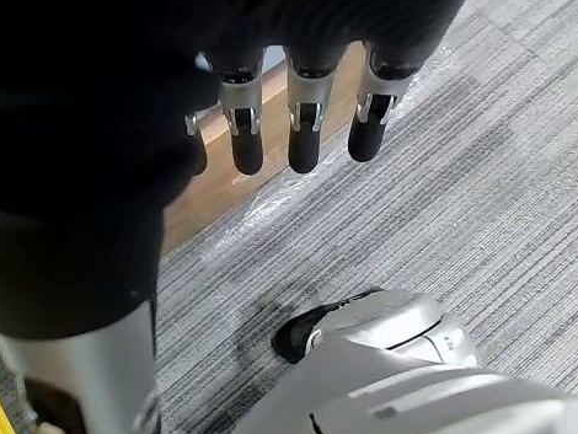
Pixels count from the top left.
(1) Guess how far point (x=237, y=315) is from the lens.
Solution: 54.7 cm
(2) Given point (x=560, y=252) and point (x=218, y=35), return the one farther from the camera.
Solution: point (x=560, y=252)
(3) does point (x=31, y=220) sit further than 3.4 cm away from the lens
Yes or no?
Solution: yes
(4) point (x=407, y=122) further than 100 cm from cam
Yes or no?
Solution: no
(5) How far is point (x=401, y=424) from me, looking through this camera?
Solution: 13.6 cm
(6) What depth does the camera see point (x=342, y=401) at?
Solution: 16.3 cm
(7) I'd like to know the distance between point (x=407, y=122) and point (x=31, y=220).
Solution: 62.2 cm
